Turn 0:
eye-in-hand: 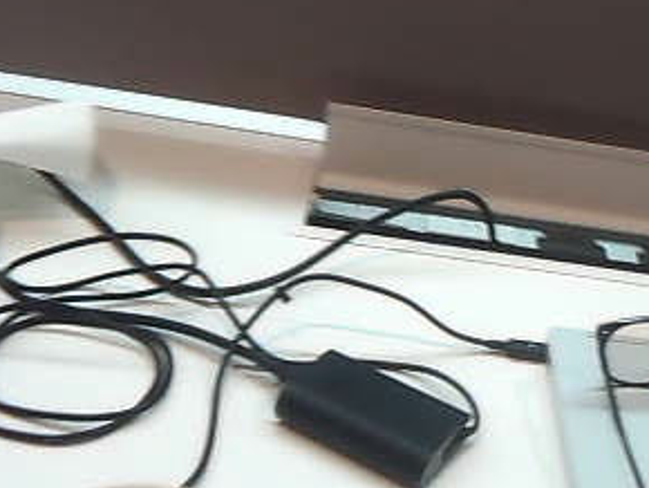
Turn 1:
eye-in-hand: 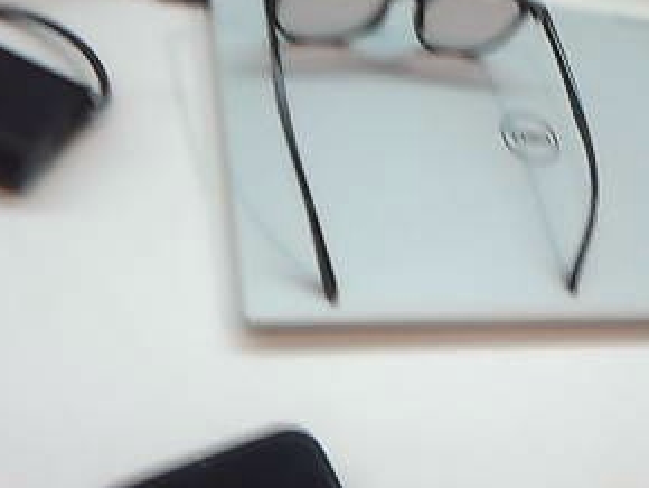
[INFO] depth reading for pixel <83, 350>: 15.0in
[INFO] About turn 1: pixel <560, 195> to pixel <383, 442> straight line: 6.2in
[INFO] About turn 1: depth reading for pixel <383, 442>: 15.3in
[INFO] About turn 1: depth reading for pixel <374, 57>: 19.4in
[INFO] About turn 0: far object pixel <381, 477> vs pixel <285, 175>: pixel <285, 175>
